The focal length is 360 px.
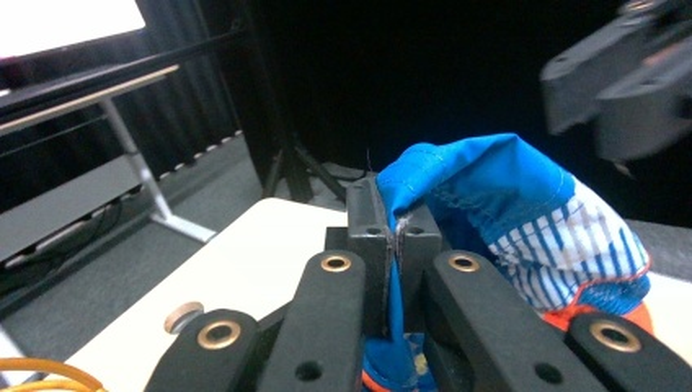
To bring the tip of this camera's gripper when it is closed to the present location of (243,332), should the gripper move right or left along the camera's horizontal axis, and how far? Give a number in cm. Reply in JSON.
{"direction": "left", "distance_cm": 2.7}

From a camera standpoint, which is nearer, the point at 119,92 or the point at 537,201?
the point at 537,201

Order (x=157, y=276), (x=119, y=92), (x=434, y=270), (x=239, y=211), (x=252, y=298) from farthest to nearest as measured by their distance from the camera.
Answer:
(x=239, y=211), (x=157, y=276), (x=119, y=92), (x=252, y=298), (x=434, y=270)

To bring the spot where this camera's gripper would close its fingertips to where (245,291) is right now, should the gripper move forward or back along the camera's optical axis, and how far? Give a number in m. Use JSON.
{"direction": "forward", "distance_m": 0.338}

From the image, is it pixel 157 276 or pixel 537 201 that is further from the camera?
pixel 157 276

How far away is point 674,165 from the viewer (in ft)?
3.321

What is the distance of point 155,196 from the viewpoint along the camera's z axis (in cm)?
167.3

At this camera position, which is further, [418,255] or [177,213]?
[177,213]

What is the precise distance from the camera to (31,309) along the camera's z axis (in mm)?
1399

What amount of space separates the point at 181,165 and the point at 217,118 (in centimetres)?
40.6

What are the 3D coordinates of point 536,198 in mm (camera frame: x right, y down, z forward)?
(59, 1, 110)

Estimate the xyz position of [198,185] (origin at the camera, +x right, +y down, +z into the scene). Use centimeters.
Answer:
(-87.0, -6.5, 208.2)

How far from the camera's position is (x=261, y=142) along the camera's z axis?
1.555m

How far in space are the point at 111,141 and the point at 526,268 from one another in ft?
6.798

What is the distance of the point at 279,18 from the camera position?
139.0 cm

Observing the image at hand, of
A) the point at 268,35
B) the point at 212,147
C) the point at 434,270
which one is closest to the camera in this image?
the point at 434,270

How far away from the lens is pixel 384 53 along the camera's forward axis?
123.9 centimetres

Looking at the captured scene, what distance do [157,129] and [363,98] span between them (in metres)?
1.369

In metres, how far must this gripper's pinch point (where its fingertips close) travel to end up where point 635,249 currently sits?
0.095

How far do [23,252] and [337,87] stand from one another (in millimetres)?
1689

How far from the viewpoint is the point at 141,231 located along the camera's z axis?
5.766 feet

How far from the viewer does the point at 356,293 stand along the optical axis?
2.58 inches

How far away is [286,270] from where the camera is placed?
472mm

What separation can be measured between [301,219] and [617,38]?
47.6 centimetres

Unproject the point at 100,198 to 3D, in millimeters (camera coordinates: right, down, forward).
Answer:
(-1070, 9, 1531)

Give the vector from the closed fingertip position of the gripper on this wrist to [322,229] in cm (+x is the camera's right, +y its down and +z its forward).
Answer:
(-4.5, 4.2, 42.0)

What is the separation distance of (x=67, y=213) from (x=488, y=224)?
5.822 feet
